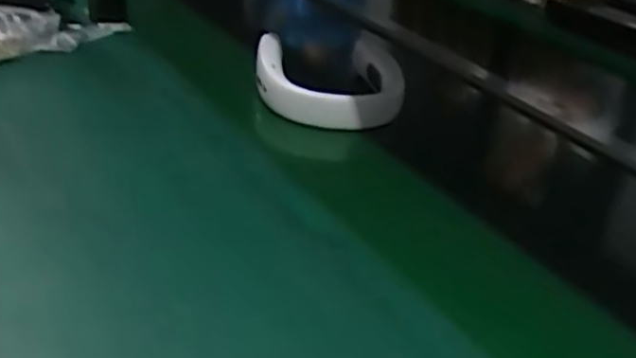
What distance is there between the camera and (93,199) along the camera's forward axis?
0.603 meters

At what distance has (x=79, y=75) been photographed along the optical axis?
31.09 inches

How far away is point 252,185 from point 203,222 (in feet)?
0.235

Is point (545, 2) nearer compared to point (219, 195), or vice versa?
point (219, 195)

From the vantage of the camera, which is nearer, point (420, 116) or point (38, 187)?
point (38, 187)

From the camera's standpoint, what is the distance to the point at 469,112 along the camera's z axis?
4.731ft

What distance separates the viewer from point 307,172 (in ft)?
2.613

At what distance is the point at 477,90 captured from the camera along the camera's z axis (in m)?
1.372

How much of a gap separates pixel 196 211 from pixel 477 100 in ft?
3.081

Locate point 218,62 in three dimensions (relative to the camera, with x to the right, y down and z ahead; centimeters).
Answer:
(-16.3, -19.2, 110.9)

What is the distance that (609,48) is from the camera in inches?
52.34

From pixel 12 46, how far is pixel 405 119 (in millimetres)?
834

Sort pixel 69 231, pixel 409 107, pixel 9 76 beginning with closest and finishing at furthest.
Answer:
pixel 69 231, pixel 9 76, pixel 409 107

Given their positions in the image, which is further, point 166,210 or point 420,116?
point 420,116

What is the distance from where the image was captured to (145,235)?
0.562 metres

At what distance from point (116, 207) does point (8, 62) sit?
1.011 feet

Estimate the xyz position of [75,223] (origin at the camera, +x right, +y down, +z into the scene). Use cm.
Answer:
(-19.8, 3.6, 56.0)

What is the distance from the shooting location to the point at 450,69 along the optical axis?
1.260 m

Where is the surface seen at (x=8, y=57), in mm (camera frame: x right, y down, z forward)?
(-353, -139, 785)

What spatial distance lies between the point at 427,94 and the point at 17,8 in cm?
78.6

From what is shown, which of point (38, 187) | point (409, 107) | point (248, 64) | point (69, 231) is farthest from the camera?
point (409, 107)

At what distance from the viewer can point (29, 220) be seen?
0.562 m

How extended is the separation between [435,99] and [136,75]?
74.1 cm
